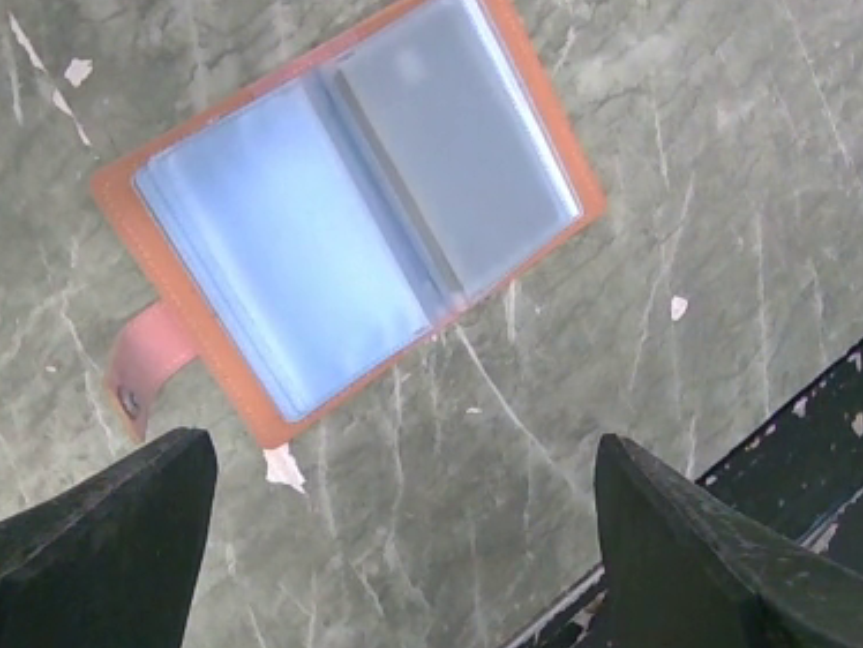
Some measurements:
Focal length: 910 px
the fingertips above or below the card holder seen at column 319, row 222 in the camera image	below
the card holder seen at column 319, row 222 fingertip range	16.1 cm
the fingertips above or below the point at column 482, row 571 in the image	above
